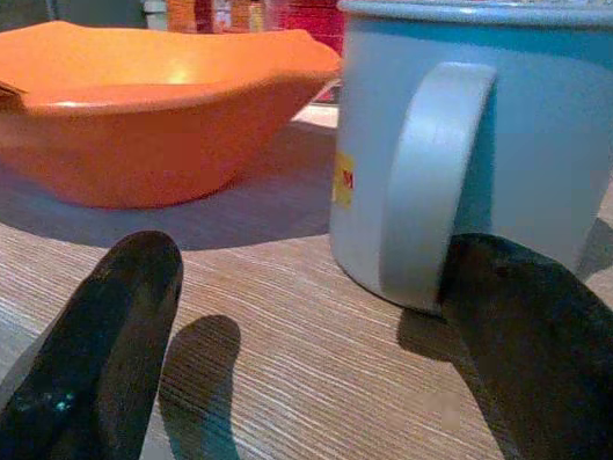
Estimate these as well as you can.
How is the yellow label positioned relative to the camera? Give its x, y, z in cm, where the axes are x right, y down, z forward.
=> (1.9, -0.8, 13.5)
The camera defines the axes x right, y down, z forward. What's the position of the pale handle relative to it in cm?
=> (3.4, -2.3, 9.3)
